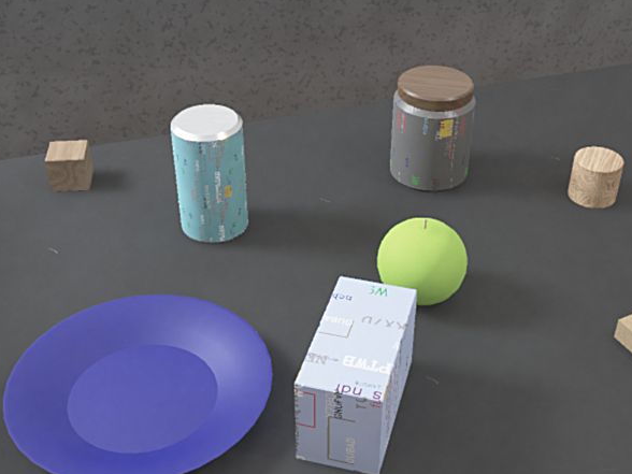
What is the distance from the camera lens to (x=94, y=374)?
74.3 cm

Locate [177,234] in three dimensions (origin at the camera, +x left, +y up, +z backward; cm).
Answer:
(13.7, 0.2, -90.4)

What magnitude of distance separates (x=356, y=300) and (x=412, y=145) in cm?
28.2

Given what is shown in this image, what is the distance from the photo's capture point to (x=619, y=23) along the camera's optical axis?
142.0 centimetres

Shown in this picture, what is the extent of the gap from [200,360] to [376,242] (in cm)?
23.0

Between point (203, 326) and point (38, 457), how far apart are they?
17.8cm

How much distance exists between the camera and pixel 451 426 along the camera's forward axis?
0.701 metres

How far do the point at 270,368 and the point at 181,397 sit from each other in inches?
2.92

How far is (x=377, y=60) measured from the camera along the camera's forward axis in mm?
1322

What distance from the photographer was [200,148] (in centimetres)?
82.4

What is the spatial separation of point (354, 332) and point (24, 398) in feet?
0.855

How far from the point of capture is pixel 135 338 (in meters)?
0.774

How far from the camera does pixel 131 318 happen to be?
78.3 cm

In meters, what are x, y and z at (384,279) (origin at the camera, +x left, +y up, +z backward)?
(-0.060, -0.038, -0.797)

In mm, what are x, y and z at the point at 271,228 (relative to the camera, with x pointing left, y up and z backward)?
(45, 9, -913)

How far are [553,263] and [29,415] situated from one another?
0.490 meters

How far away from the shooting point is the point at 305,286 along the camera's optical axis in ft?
2.752

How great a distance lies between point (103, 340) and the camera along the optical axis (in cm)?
76.8
